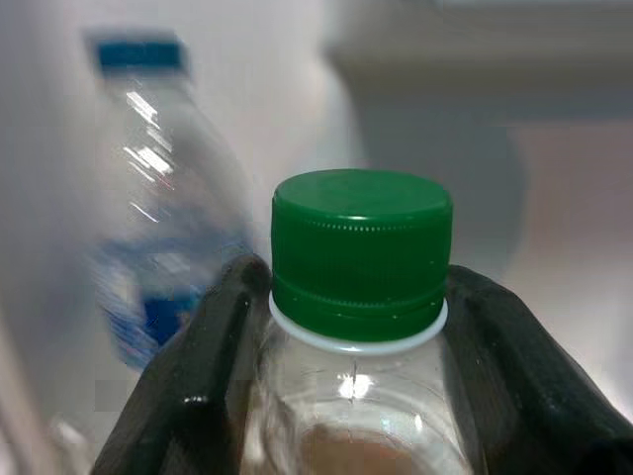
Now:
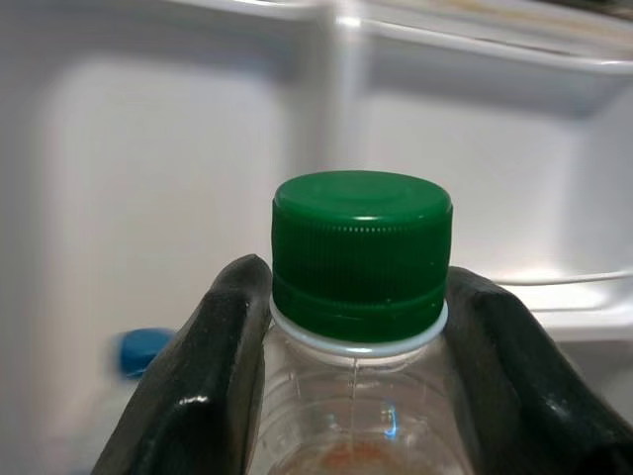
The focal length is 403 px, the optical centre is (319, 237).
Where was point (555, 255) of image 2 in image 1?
out of view
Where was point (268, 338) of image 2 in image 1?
moved
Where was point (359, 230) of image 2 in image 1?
moved
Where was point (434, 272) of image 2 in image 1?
on the gripper
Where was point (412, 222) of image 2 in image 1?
on the gripper
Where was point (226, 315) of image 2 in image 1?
on the gripper
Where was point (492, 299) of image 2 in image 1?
on the gripper
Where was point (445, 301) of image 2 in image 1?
on the gripper
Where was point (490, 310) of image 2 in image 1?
on the gripper
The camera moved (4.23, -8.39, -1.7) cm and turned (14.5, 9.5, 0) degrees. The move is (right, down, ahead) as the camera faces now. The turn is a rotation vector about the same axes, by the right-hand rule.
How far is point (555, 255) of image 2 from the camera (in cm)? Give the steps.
Match in image 1: out of view, so can't triangulate
Depth ≈ 23.4 cm
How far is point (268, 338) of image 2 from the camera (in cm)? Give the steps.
Match in image 1: it moved, so can't triangulate
Depth ≈ 7.5 cm
